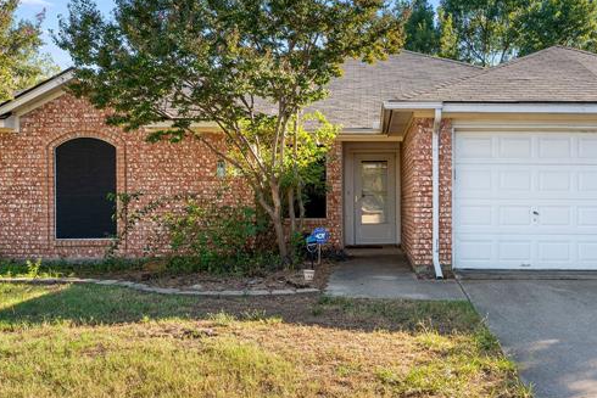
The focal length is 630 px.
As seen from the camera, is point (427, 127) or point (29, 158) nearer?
point (427, 127)

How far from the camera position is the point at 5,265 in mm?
12658

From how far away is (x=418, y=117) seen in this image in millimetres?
9891

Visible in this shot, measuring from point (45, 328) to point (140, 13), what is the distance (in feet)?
16.3

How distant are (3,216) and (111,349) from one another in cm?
855

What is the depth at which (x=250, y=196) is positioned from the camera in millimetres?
12732

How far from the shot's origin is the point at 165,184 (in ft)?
43.3

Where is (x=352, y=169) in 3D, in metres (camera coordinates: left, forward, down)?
(-1.39, 15.46, -0.72)

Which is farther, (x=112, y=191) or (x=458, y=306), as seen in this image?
(x=112, y=191)

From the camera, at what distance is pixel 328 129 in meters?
11.6

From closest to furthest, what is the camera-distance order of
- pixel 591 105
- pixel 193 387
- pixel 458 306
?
pixel 193 387
pixel 458 306
pixel 591 105

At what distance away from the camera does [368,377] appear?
16.3ft

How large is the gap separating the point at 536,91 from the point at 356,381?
22.1 ft

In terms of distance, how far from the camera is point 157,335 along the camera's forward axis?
6.72 metres

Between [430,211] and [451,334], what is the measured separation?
393 centimetres

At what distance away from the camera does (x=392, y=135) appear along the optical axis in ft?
45.3

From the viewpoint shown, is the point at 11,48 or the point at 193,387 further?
the point at 11,48

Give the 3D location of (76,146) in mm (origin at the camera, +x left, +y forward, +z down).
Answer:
(4499, 13554, -1071)

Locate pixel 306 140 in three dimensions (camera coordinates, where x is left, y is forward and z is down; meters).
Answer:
(-0.18, 11.38, -1.05)

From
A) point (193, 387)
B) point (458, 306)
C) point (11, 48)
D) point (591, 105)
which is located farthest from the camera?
point (11, 48)

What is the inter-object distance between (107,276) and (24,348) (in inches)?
197

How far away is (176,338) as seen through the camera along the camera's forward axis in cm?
652

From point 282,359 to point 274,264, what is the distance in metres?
5.64
